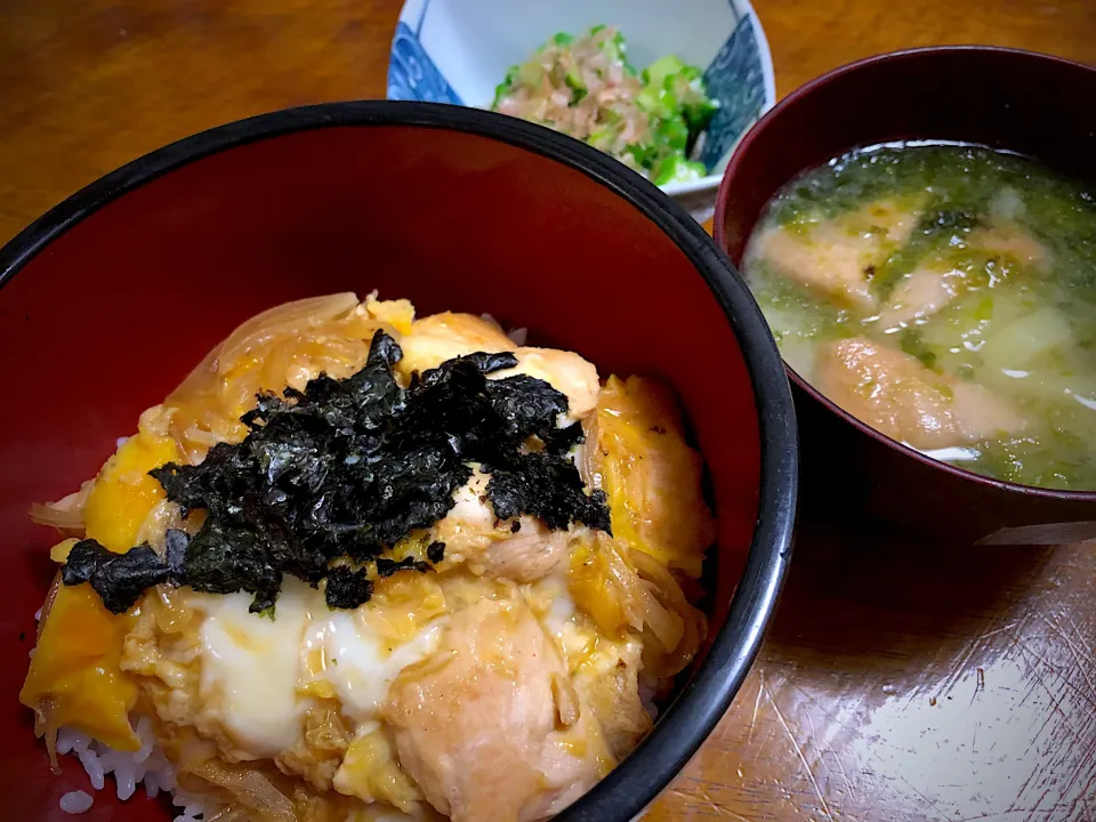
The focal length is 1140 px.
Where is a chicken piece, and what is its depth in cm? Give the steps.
Location: (910, 397)
Endpoints: (819, 365), (1015, 432)
Span in pixels = √((1015 − 819)² + (432 − 365)²) = 207 px
Physical span ≈ 4.8 cm
Depth = focal length × physical span / span in pixels = 1140 × 4.8 / 207 = 26.4 cm
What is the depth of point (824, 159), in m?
0.30
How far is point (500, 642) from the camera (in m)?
0.21
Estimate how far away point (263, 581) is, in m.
0.21
